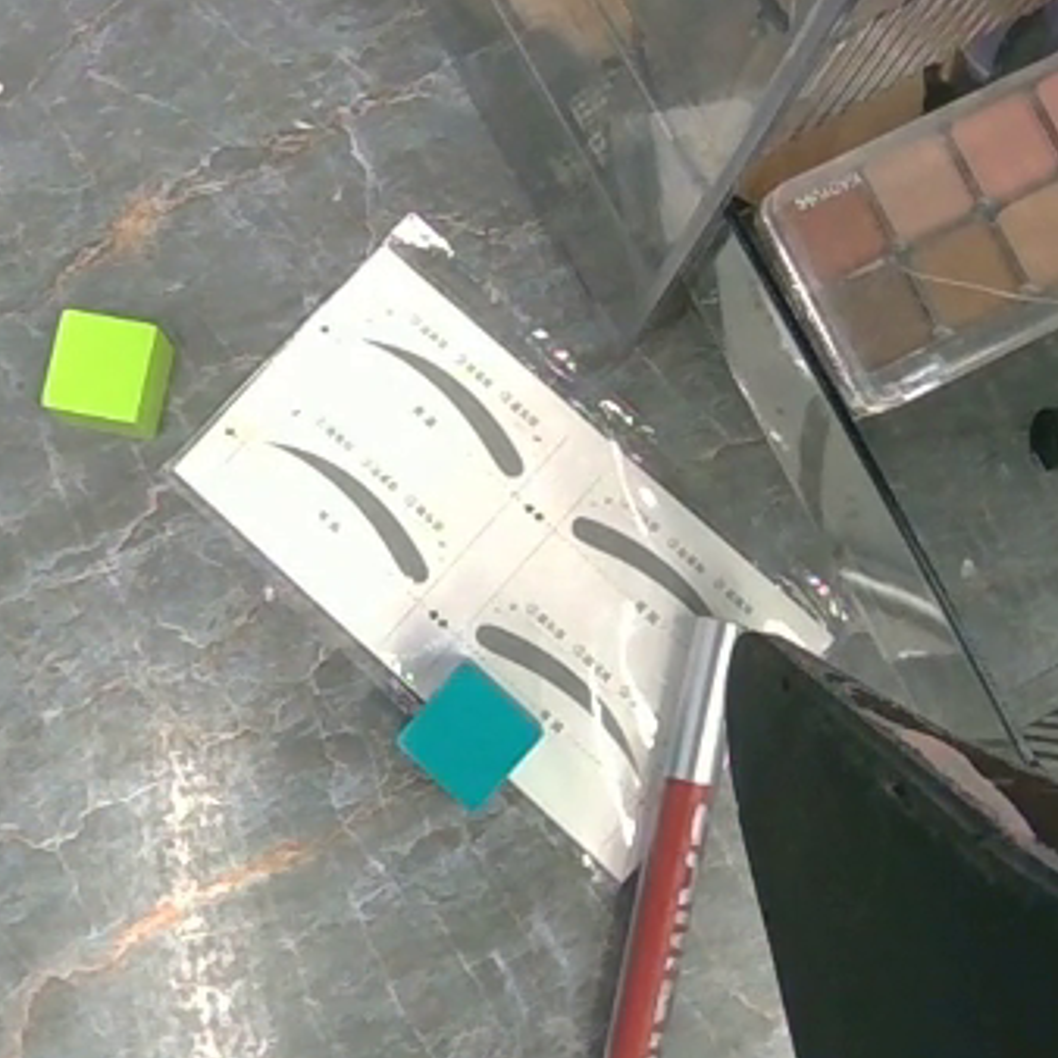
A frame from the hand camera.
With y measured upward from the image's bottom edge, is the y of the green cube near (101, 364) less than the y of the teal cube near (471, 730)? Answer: no
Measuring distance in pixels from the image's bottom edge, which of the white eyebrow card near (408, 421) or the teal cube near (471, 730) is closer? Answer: the teal cube
